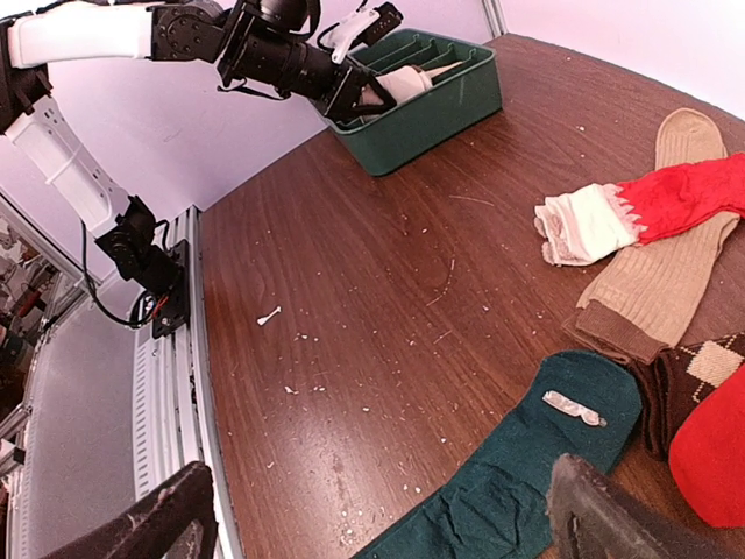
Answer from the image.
1. If a divider were set up midway between the dark teal sock @ (487,515) and the brown sock @ (653,284), which compartment would the dark teal sock @ (487,515) end up in, from the camera's view: left or right?
left
2. Would an arrow drawn from the gripper pointing away from the brown sock @ (653,284) aim to the right or left?
left
3. Sharing only one half of the picture, left or right, which half would mostly show the dark teal sock @ (487,515)?
right
4. Cropping slivers off the image's lower edge, which object is lost sooner, the brown sock @ (653,284) or the dark teal sock @ (487,515)?
the dark teal sock
5. In a Cartesian frame with y pointing up over the image, would subtracting the y of the dark teal sock @ (487,515) from the y of the brown sock @ (653,284) give a negative or positive number?
positive
